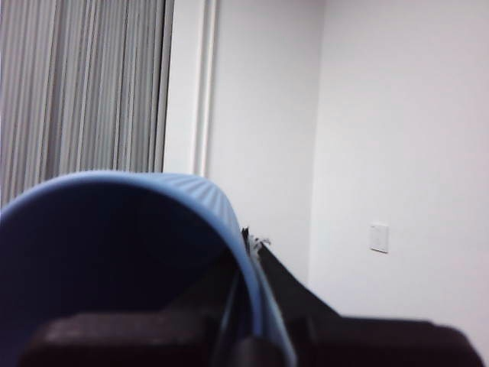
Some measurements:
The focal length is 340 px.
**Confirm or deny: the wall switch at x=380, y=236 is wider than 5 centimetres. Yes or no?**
Yes.

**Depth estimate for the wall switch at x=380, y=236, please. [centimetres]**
127.5 centimetres or so.

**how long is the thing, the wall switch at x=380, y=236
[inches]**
4.0 inches, roughly.

